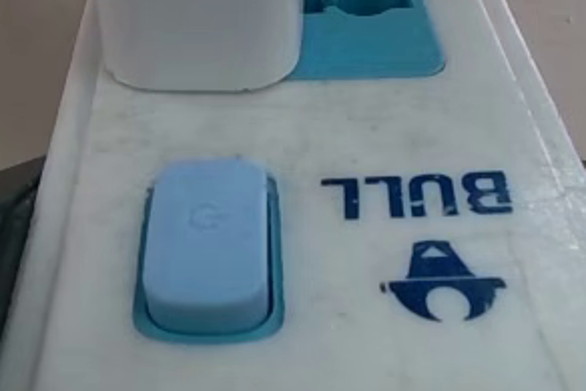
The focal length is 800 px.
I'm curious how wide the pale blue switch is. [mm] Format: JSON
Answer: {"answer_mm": 10}
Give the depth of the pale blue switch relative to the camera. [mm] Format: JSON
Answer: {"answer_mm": 65}
